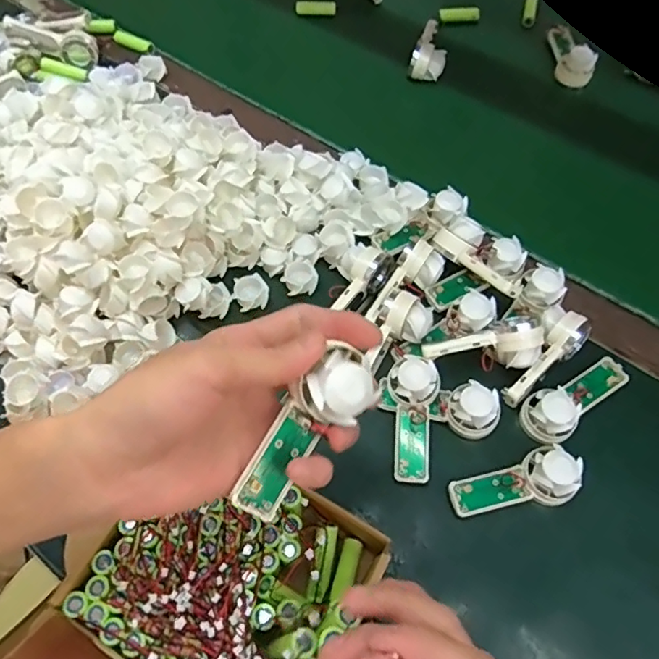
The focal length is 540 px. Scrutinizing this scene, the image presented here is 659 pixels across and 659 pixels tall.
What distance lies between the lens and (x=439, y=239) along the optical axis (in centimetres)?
47.2

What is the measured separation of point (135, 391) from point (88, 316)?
222mm

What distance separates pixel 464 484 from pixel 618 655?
139 millimetres

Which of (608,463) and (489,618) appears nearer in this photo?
(489,618)

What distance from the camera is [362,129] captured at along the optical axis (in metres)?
0.724

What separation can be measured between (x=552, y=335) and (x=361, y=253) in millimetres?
165

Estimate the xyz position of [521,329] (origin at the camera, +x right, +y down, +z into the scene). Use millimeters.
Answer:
(143, 0, 403)

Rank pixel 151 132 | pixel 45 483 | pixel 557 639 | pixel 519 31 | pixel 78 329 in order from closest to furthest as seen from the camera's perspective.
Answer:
pixel 45 483 < pixel 557 639 < pixel 78 329 < pixel 151 132 < pixel 519 31

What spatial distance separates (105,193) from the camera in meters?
0.431

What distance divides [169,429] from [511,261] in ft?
1.072

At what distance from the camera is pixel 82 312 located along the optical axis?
0.423m

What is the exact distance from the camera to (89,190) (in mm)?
439

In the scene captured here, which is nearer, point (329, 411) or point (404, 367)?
point (329, 411)

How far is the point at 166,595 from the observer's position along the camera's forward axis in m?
0.316

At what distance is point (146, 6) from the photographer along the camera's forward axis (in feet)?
2.552

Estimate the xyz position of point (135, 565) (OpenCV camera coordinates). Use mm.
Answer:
(-117, 143, 329)

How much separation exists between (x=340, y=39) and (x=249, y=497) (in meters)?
0.618

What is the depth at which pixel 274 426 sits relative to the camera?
0.262m

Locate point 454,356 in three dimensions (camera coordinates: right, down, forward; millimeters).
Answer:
(94, 20, 409)

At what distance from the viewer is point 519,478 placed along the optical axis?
1.289 ft

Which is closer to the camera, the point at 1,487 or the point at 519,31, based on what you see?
the point at 1,487

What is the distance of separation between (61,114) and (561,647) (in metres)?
0.598

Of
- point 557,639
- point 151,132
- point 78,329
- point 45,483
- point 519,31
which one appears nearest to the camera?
point 45,483
